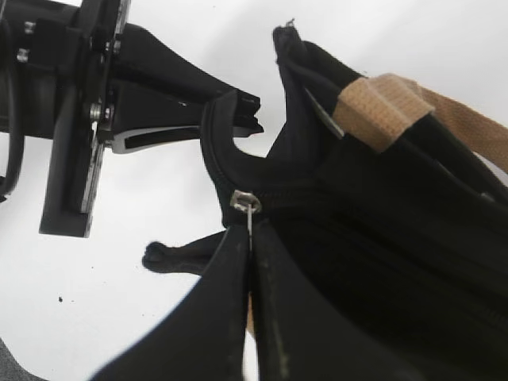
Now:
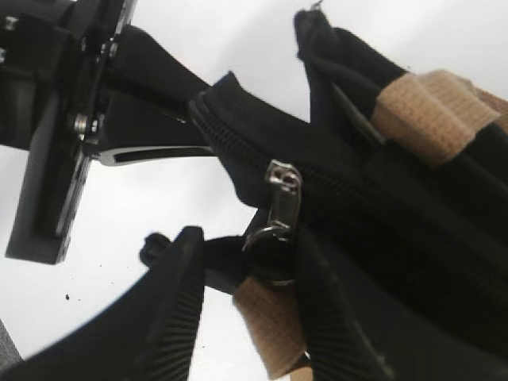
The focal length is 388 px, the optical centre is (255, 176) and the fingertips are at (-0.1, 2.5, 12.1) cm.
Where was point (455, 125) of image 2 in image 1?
[396, 115]
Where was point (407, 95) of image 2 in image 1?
[361, 94]
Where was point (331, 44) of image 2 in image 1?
[302, 54]
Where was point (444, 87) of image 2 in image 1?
[391, 87]
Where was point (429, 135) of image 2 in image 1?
[377, 124]
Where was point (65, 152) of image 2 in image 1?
[83, 138]
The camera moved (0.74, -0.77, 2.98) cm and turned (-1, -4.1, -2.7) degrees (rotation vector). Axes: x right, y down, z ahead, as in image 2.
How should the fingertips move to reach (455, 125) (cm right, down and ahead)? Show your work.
In image 1: (396, 115)
Lens distortion: small
With the camera's turn undone = (396, 115) rotated by (1, 4.1, 2.7) degrees = (432, 114)
Parallax in x = 432 - 455 = -23 px
Pixels from centre = 432 - 255 = 177 px
Depth = (focal length × move right - pixels from centre × move ahead) / parallax = (388 × 0.74 - 177 × 2.98) / (-23) = (287.12 - 527.46) / (-23) = -240.34 / (-23) = 10.4 cm
Right of the camera = (x - centre x) × depth / focal length = (455 - 255) × 10.4 / 388 = 5.4 cm
Down from the camera = (y - centre y) × depth / focal length = (125 - 176) × 10.4 / 388 = -1.4 cm
Offset = (right, down, depth) - fingertips = (5.4, -1.4, 10.4) - (-0.1, 2.5, 12.1) = (5.5, -3.9, -1.7) cm
Between the fingers? no
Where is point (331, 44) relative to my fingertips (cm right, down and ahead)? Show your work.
In image 1: (302, 54)
Lens distortion: small
With the camera's turn undone = (302, 54) rotated by (1, 4.1, 2.7) degrees = (337, 48)
Parallax in x = 337 - 331 = 6 px, too small to triangulate
Depth ≈ 12.8 cm
Right of the camera = (x - centre x) × depth / focal length = (331 - 255) × 12.8 / 388 = 2.5 cm
Down from the camera = (y - centre y) × depth / focal length = (44 - 176) × 12.8 / 388 = -4.4 cm
Offset = (right, down, depth) - fingertips = (2.5, -4.4, 12.8) - (-0.1, 2.5, 12.1) = (2.6, -6.9, 0.7) cm
Between the fingers? no
